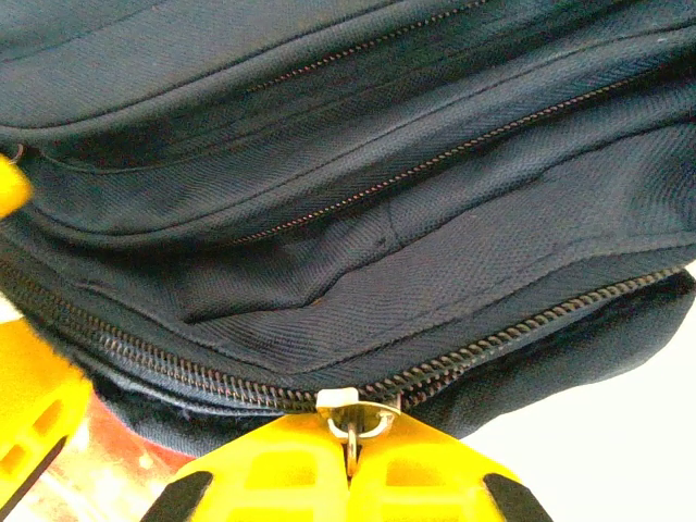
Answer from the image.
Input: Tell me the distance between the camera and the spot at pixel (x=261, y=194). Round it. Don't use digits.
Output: four inches
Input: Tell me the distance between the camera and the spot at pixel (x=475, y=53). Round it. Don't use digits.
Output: four inches
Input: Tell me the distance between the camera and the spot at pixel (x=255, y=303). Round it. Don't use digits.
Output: four inches
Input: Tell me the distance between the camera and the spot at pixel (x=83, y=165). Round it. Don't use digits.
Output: five inches
